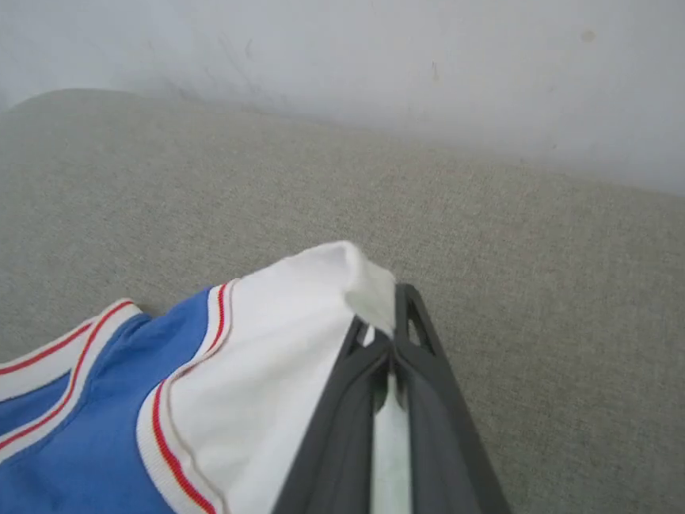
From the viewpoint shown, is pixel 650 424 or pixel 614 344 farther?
pixel 614 344

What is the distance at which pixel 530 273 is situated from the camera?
0.234m

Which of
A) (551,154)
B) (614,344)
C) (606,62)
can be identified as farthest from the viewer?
(551,154)

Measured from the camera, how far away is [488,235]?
0.848 ft

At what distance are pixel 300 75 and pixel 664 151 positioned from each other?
0.353 metres

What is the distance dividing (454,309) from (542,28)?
0.214 meters

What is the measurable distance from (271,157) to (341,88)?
116 millimetres

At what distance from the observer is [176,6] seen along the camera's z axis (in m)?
0.428

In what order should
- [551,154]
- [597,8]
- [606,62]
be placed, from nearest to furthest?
[597,8] → [606,62] → [551,154]

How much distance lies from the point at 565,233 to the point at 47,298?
1.203 ft

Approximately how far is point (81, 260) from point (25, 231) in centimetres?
8.6

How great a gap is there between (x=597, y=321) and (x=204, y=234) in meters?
0.273

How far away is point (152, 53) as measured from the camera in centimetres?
51.9

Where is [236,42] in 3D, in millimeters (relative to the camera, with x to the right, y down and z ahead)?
(-114, -232, 428)

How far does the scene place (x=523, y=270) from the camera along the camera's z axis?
0.236m

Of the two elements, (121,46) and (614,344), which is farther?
(121,46)

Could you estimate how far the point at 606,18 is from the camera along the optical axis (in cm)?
23.3

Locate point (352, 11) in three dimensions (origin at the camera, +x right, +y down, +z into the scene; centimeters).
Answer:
(0.8, -21.1, 32.9)

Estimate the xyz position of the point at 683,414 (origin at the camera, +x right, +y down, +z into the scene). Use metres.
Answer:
(0.165, 0.078, 0.170)

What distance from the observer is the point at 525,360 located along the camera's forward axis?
202 mm

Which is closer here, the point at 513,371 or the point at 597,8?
the point at 513,371

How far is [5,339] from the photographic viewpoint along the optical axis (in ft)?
0.943

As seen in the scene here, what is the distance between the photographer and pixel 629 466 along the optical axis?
0.164 meters
